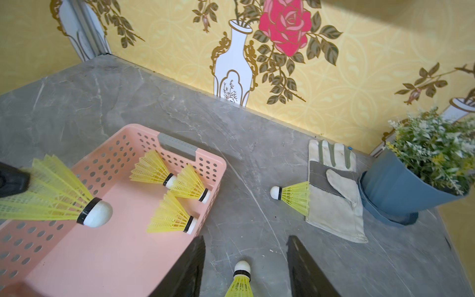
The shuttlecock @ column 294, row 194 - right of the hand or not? Yes.
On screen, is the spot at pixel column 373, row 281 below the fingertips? Yes.
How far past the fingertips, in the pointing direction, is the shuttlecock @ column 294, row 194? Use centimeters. 20.6 cm.
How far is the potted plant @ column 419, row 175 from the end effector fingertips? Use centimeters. 41.5 cm.
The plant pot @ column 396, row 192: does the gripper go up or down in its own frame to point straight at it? Down.
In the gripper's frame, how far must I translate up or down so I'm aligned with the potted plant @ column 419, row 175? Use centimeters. 10.0 cm down.
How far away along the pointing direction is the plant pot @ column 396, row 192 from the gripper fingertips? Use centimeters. 20.6 cm.
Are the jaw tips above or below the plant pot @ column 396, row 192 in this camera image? Below.
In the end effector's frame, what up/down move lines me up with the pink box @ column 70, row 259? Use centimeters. 16.4 cm down.
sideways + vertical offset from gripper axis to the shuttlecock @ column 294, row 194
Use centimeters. 10.3 cm right / 14.0 cm down.
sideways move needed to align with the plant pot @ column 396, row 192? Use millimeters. 308 mm right.
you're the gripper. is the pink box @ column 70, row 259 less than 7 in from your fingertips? No.
